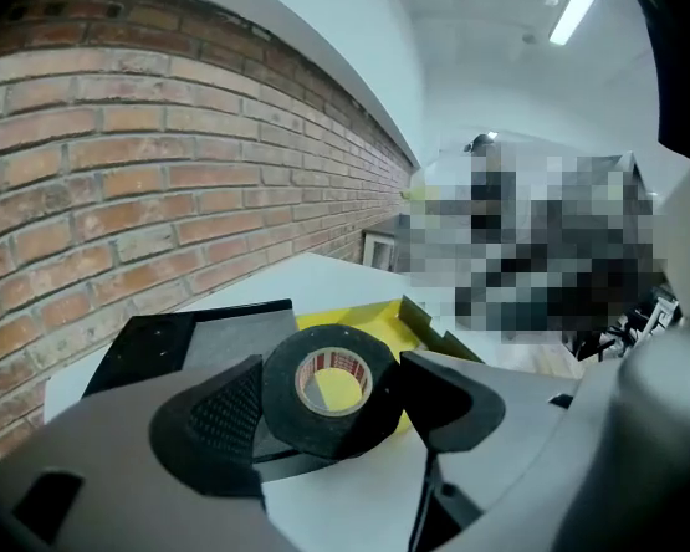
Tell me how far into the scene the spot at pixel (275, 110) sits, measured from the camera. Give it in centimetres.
39.2 centimetres
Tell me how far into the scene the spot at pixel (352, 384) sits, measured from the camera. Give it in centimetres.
23.9 centimetres
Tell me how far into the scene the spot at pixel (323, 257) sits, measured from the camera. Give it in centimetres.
65.9 centimetres
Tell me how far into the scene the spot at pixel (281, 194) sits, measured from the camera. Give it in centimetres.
51.9 centimetres
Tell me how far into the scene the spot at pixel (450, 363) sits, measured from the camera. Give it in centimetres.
7.5 centimetres
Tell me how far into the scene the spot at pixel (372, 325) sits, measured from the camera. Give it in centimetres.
34.8 centimetres
